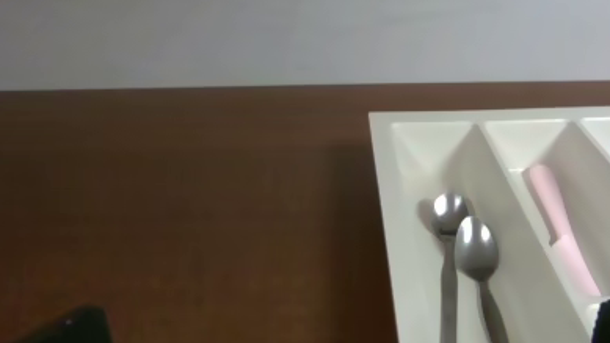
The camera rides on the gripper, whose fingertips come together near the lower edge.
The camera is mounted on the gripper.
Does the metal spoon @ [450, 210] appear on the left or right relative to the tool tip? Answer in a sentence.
Measured against the claw, the metal spoon @ [450, 210] lies right.

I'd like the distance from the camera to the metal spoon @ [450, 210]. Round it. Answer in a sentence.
The z-distance from the camera to the metal spoon @ [450, 210] is 37 centimetres.

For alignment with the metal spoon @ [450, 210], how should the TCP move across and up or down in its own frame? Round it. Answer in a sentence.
The in-plane displacement from the gripper axis to the metal spoon @ [450, 210] amounts to 7 centimetres right and 13 centimetres down.

